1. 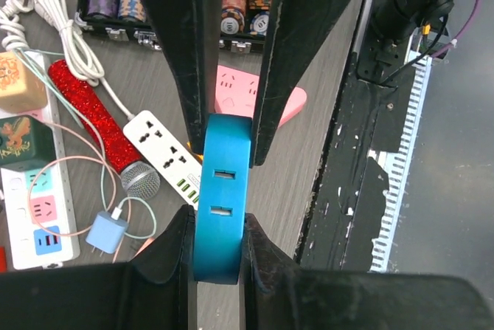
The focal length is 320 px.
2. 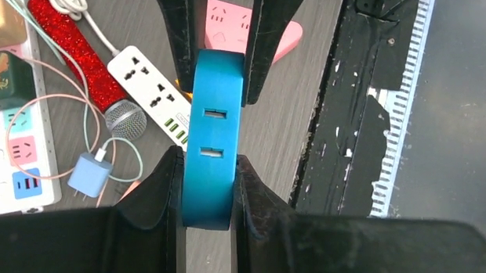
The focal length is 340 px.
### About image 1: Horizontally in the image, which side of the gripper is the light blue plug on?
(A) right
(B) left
(B)

